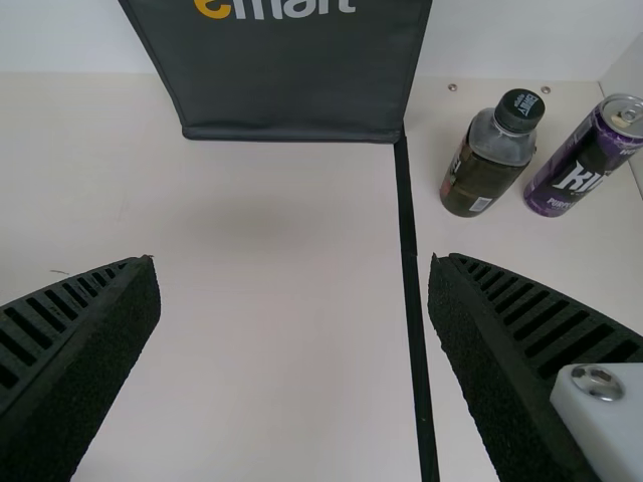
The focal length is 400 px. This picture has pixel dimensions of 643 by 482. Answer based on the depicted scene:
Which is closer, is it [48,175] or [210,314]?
[210,314]

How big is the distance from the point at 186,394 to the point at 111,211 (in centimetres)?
24.9

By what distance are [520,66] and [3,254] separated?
73.8 centimetres

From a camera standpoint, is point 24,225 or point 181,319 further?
point 24,225

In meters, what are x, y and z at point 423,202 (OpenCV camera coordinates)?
(0.129, -0.049, 0.504)

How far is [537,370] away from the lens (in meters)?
0.070

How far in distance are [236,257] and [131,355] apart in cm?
37.7

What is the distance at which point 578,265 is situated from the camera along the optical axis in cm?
47.0

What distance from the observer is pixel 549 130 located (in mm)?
557

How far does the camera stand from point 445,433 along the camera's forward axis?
1.284 feet

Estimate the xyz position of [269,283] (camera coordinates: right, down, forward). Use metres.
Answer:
(-0.061, 0.050, 0.456)

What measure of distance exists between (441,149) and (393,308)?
238mm

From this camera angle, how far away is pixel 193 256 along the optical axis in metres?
0.469

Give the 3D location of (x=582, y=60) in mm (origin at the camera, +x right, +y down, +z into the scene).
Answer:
(378, -262, 568)

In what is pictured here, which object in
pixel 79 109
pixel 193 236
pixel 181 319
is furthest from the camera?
pixel 79 109

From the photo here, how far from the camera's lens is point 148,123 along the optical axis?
55.4 cm

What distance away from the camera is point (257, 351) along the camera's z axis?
42.4 cm

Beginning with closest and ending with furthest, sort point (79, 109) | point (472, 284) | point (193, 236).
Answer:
1. point (472, 284)
2. point (193, 236)
3. point (79, 109)

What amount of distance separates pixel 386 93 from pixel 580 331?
0.442m

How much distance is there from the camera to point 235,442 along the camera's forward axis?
0.386 metres

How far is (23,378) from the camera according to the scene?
0.067 m

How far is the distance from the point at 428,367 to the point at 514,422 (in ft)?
1.230

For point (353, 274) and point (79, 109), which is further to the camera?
point (79, 109)
